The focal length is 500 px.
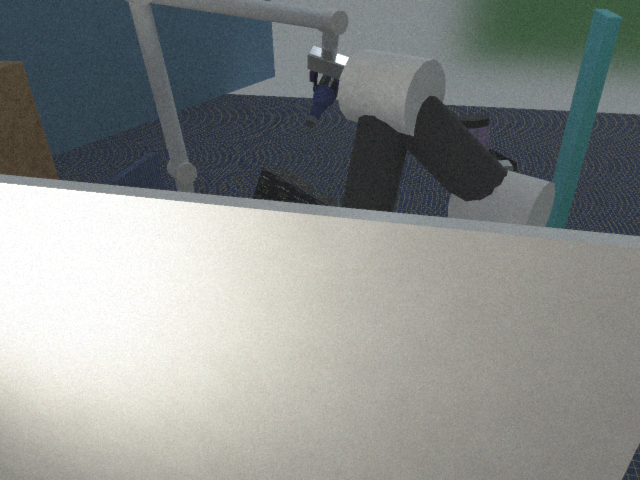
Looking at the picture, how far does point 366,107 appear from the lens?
719 mm

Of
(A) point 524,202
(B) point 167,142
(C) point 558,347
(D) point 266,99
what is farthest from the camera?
(D) point 266,99

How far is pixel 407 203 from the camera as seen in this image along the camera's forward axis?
3.39 m

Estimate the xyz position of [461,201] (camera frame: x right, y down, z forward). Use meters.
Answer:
(0.210, -0.057, 0.743)

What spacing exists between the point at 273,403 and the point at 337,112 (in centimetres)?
478.9

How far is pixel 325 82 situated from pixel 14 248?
3.277ft

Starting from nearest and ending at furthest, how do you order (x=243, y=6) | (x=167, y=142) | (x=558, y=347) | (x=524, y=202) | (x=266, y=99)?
1. (x=558, y=347)
2. (x=524, y=202)
3. (x=243, y=6)
4. (x=167, y=142)
5. (x=266, y=99)

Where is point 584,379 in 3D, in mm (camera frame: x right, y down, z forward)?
(257, 136, 486)

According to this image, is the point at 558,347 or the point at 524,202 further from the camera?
the point at 524,202

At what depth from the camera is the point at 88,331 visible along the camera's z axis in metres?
0.63

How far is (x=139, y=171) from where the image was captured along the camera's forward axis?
1255 mm

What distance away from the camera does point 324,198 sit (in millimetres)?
1013

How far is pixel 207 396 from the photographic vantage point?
643 millimetres

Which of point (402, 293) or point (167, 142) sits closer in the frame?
point (402, 293)

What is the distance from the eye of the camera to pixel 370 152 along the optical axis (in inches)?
28.89

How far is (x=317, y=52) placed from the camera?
1.29m

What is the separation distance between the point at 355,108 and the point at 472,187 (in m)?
0.20

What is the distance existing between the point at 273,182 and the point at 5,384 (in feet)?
1.95

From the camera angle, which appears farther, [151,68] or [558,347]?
[151,68]

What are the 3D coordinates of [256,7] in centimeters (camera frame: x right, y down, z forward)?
(-13.9, -50.8, 109.2)

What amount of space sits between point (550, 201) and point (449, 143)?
0.593 ft

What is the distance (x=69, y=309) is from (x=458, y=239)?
0.48 meters

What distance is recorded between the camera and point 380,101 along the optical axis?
2.284 ft
